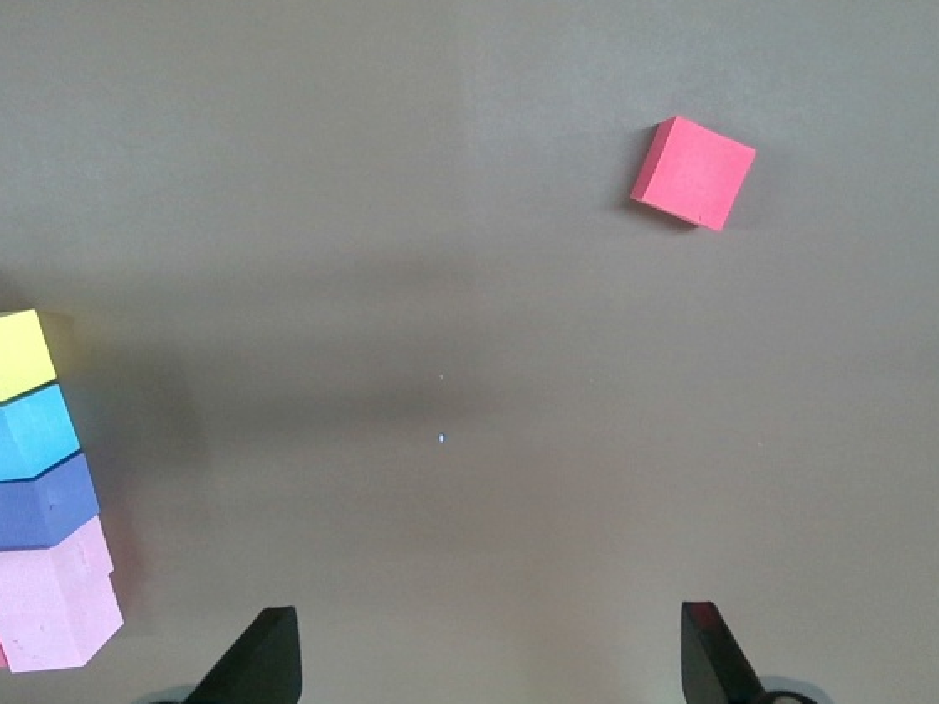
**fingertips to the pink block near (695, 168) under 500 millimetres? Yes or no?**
Yes

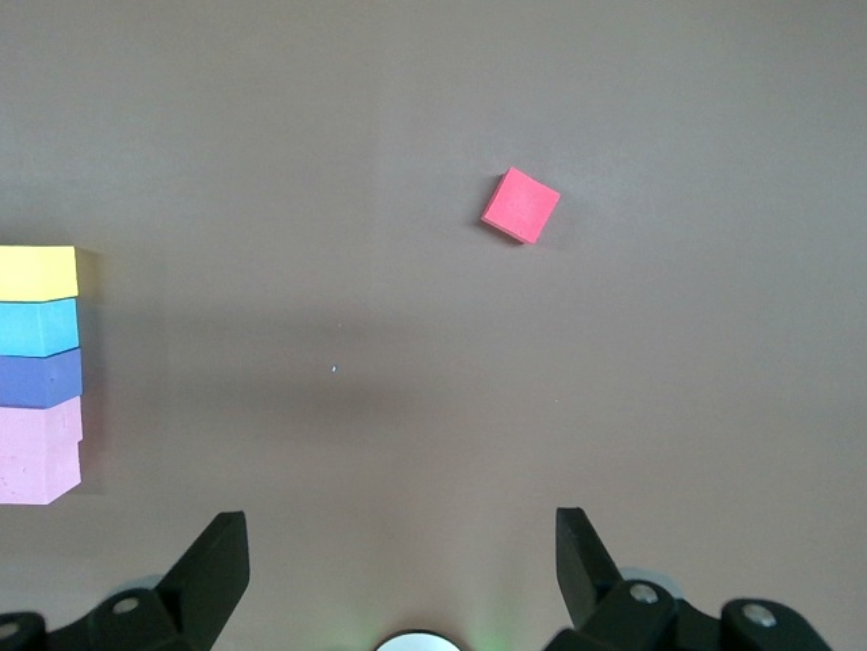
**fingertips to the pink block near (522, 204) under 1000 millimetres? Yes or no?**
Yes

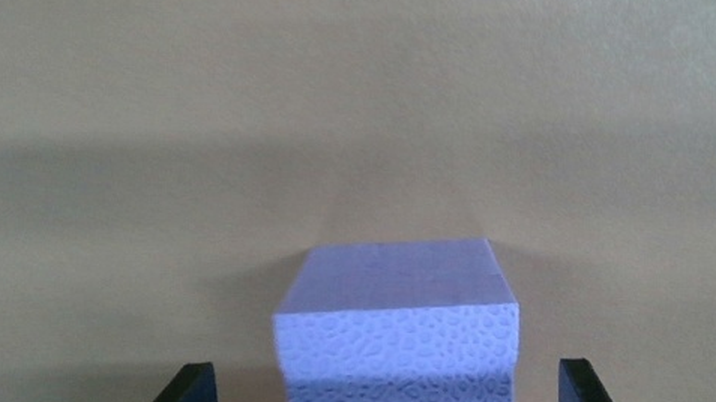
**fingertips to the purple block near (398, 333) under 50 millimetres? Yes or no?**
Yes

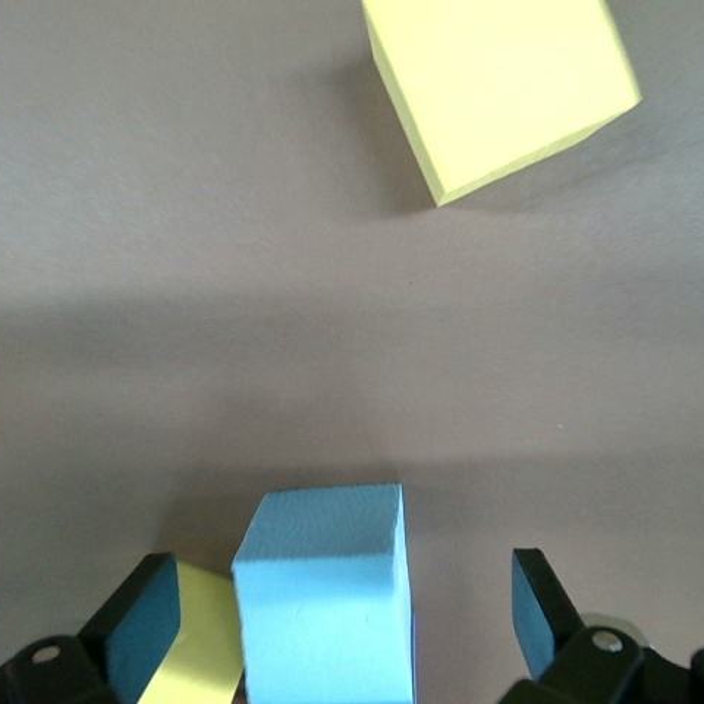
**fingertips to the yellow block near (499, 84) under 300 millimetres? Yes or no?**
Yes

